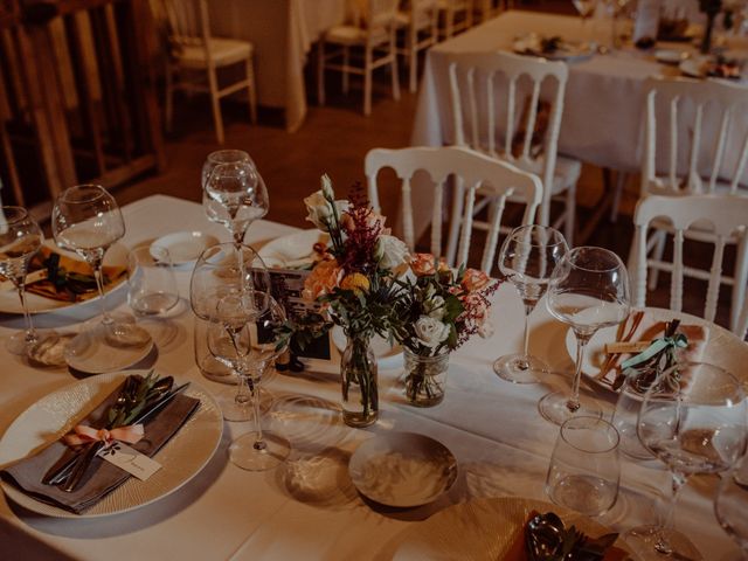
Q: how long is the thing, the small side plate near 402,469
Tell me briefly.
A: A ruler laid along the small side plate near 402,469 would read about 12 cm.
Q: Determine whether the empty glass near 584,312 is narrower than 5 cm. (Y/N)
A: N.
Q: How long does the empty glass near 584,312 measure from end to end? Tell me briefly.
A: The longest side of the empty glass near 584,312 is approximately 21 cm.
Q: Along whichever side is longest, how long is the flower arrangement near 355,285? Tell me briefly.
A: Along its longest axis, the flower arrangement near 355,285 measures 28 cm.
